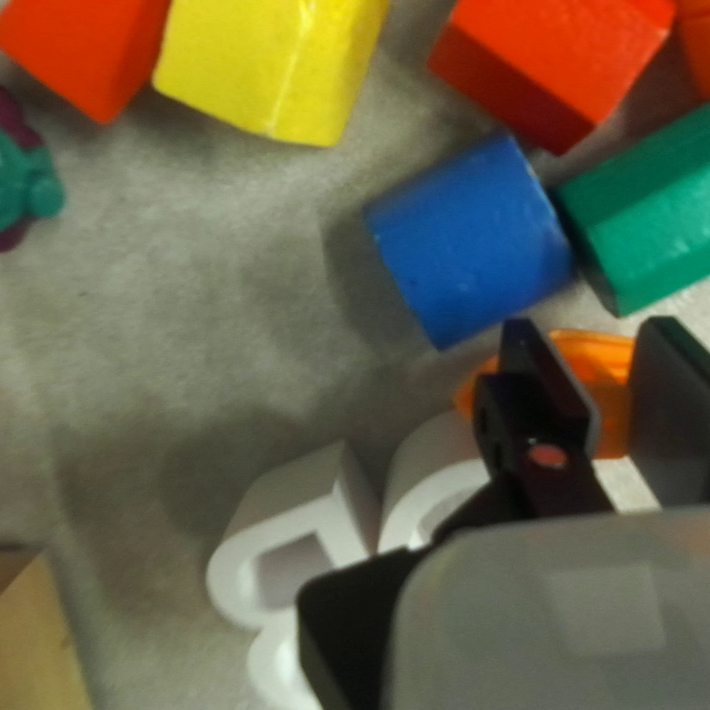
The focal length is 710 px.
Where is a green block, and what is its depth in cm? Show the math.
Location: (682, 205)
Opposite edges: (640, 140), (709, 275)
Apparent size = √((709 - 640)² + (275 - 140)²) = 152 px
Real size ≈ 3.5 cm
Distance from the camera = focal length × real size / apparent size = 710 × 3.5 / 152 = 16.3 cm
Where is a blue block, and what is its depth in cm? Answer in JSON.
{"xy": [473, 244], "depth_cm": 16.6}
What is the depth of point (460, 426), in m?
0.193
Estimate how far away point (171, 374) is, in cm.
21.7
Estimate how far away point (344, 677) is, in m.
0.090
